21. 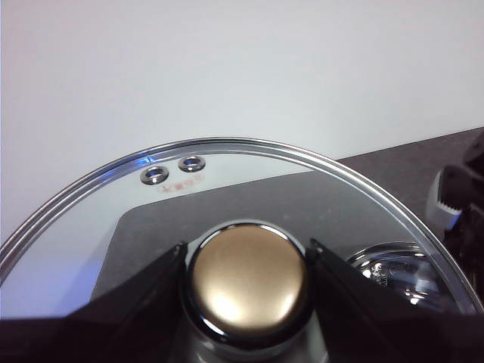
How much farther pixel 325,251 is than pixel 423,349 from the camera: 6cm.
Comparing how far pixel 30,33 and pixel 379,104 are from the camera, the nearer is pixel 30,33.
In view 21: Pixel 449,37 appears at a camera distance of 85cm.
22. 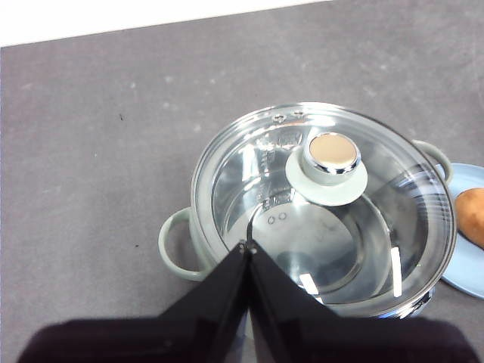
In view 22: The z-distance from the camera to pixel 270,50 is 70cm.
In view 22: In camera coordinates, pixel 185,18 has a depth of 76cm.
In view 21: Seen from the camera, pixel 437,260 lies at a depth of 19cm.
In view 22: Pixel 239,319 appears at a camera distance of 11cm.
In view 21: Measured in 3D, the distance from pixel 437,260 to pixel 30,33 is 81cm.
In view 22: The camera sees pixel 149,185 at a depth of 49cm.
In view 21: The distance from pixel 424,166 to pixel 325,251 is 86cm.
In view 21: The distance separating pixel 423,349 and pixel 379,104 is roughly 93cm.
